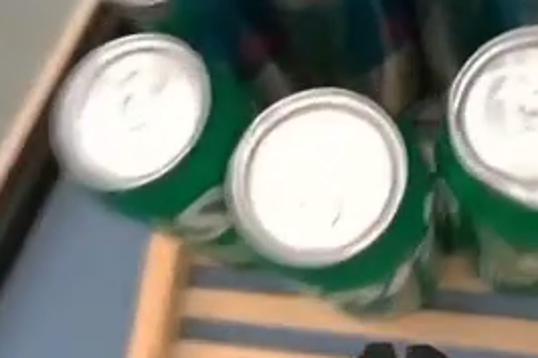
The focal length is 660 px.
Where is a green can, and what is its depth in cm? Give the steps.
Location: (154, 112)
Endpoints: (135, 217), (207, 68)
Size in pixels = √((207 − 135)² + (217 − 68)²) = 165 px
Actual size ≈ 5.7 cm
Depth = focal length × actual size ÷ size in pixels = 660 × 5.7 ÷ 165 = 22.8 cm
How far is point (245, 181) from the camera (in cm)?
20.5
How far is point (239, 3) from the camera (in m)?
0.227
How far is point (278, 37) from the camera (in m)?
0.238
